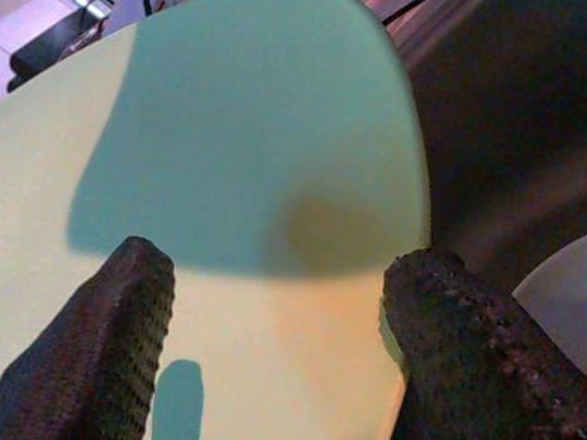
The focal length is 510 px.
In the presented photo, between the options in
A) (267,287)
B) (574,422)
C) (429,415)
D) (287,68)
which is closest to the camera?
(574,422)

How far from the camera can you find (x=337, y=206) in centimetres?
12.8

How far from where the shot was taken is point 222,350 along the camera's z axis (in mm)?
128

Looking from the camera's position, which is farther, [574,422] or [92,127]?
[92,127]

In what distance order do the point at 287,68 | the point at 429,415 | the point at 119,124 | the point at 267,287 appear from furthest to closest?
the point at 119,124
the point at 287,68
the point at 267,287
the point at 429,415

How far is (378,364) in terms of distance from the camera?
10.2 cm

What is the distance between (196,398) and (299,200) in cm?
5.8

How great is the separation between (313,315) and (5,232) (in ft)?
0.474

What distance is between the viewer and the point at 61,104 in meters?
0.215

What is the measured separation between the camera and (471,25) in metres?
0.348

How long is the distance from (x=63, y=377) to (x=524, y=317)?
0.064 meters

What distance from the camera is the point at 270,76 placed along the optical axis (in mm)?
161

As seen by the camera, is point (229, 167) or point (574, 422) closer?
point (574, 422)

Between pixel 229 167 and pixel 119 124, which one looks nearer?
pixel 229 167

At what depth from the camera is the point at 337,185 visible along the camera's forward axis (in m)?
0.131

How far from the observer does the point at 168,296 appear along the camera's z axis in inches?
3.90

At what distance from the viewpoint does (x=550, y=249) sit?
378mm

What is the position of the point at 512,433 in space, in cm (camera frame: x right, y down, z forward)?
(2.8, 2.7, 6.6)

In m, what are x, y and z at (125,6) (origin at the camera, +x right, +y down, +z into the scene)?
(-0.159, -0.201, 0.465)

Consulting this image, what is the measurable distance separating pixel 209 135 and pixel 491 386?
0.411 ft

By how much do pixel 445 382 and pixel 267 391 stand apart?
0.048 meters

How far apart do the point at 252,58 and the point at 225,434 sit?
0.383 ft

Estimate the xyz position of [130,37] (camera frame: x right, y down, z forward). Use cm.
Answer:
(-6.9, -7.7, 20.8)
